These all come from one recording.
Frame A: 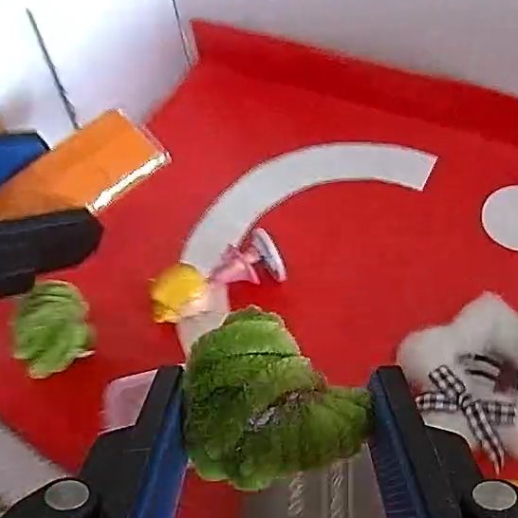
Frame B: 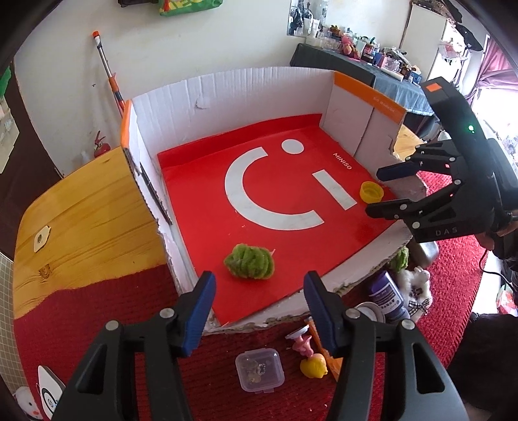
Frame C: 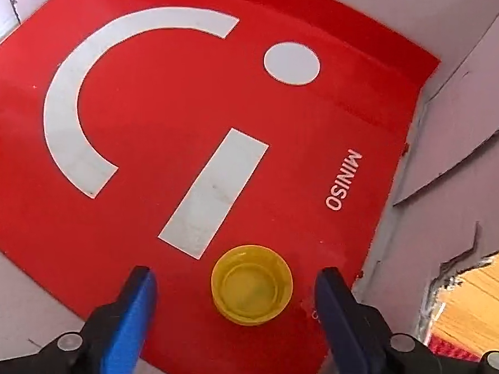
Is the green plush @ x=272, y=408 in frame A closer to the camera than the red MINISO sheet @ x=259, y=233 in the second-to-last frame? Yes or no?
yes

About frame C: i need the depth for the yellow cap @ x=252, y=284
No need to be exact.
around 0.14 m

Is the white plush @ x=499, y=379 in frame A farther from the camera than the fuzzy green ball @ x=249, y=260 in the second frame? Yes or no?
yes

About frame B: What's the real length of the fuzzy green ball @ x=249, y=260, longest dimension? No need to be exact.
around 0.04 m

